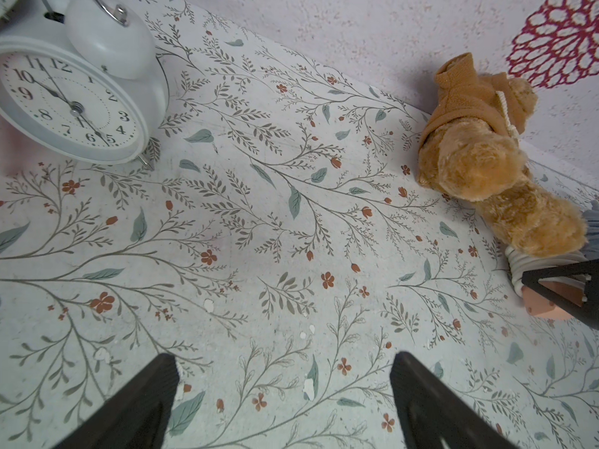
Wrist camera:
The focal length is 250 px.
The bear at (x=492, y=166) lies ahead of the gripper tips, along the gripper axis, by 18 centimetres.
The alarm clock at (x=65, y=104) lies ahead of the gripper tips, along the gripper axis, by 15 centimetres.
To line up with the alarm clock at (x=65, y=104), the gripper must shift left.
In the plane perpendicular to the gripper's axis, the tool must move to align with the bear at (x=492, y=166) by 20 centimetres to the right and 2 centimetres up.
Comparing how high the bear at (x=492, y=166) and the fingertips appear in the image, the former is higher.
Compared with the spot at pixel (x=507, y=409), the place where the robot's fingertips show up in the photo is higher.
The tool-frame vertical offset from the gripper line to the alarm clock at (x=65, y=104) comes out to 8 centimetres up.
